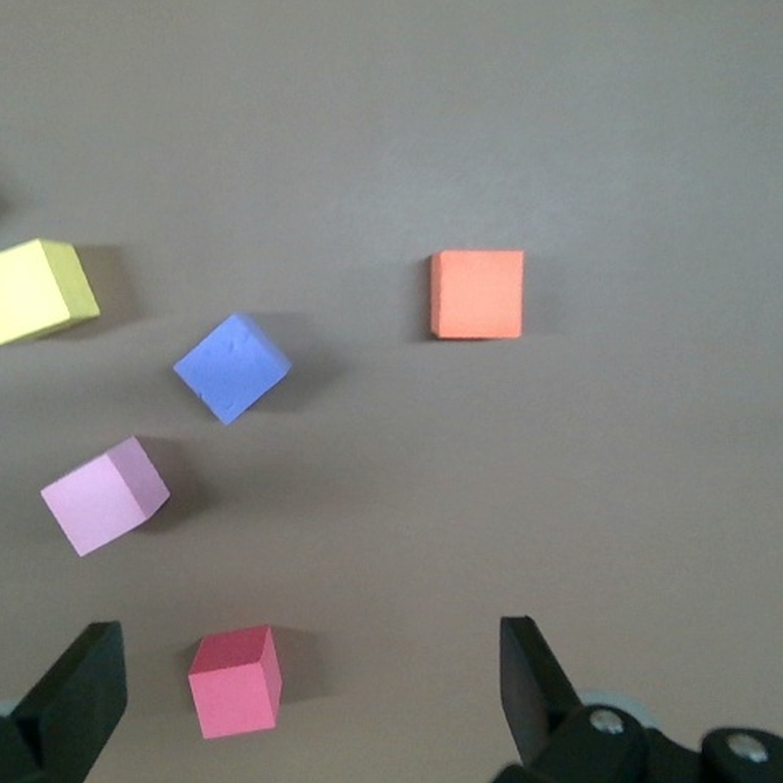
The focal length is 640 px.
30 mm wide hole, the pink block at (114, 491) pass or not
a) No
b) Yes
a)
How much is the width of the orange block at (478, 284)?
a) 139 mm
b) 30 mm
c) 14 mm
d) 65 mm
d)
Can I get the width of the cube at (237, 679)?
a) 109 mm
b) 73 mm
b)
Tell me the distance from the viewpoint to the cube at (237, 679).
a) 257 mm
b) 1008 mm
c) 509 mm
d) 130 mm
c)
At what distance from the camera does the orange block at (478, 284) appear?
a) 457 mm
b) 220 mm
a)
